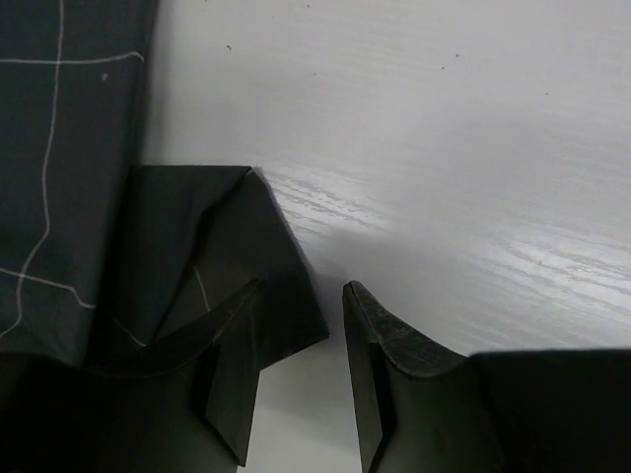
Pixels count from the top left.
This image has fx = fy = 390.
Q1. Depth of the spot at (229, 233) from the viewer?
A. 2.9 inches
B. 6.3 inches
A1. B

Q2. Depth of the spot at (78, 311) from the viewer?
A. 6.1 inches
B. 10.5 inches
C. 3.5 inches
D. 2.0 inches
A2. A

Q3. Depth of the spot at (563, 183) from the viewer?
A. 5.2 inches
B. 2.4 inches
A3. A

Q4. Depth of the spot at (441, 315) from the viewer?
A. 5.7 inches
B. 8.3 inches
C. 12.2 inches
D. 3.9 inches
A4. A

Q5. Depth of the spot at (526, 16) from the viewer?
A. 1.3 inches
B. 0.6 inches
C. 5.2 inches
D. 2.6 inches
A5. C

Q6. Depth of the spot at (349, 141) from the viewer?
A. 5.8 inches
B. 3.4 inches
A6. A

